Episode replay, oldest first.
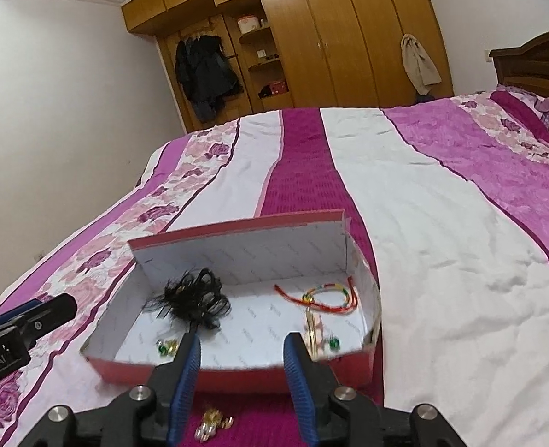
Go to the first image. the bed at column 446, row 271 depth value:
28 cm
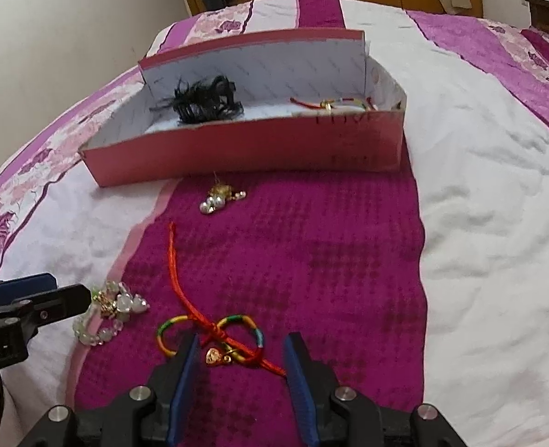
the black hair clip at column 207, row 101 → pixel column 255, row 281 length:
20 cm
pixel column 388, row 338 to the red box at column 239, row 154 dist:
15 cm
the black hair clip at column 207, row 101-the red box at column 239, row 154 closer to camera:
the red box
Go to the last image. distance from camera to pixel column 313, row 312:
12 cm
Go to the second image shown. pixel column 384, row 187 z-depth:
18 cm
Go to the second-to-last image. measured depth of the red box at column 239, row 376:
18 cm
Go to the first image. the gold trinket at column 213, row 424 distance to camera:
17 cm
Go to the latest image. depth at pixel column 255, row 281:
14 cm
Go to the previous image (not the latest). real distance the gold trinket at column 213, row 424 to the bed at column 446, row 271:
28 cm
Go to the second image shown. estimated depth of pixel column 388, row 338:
11 cm
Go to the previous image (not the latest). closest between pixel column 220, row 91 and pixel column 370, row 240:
pixel column 370, row 240
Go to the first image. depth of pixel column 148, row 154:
251 cm
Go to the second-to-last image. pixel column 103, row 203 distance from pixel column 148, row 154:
80 cm
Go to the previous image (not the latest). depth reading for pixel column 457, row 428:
13 cm
